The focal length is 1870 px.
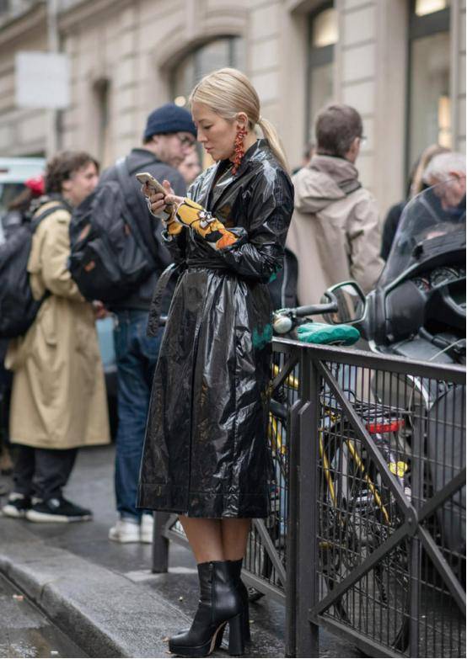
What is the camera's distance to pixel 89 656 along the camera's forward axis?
21.9ft

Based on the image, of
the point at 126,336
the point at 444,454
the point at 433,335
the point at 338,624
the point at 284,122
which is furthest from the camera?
the point at 284,122

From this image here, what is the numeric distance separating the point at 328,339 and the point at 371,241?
2.64 m

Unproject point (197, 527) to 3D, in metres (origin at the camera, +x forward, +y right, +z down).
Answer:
(6.09, -0.12, 0.65)

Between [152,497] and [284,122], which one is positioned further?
[284,122]

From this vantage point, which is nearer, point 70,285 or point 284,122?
point 70,285

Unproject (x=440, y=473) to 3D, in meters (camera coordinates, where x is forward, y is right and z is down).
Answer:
(4.89, 0.54, 0.38)

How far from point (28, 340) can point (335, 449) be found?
489cm

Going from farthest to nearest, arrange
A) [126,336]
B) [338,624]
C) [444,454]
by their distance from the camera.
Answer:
[126,336] → [338,624] → [444,454]

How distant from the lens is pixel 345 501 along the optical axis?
5667 mm

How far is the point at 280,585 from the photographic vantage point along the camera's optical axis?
636 cm

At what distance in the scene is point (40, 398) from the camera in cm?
1030

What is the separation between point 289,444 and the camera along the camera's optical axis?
19.9 feet

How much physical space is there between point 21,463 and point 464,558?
6001mm

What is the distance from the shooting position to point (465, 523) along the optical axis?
15.6 ft

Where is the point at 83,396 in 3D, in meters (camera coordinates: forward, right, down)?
(10.35, -0.83, 0.37)

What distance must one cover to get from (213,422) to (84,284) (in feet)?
11.3

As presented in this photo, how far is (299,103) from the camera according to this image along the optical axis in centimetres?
2383

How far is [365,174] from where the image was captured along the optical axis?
67.8 feet

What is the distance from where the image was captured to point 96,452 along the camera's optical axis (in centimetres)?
1393

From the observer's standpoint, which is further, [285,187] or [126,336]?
[126,336]

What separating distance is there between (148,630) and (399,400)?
1.77m

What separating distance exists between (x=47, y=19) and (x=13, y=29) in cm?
459
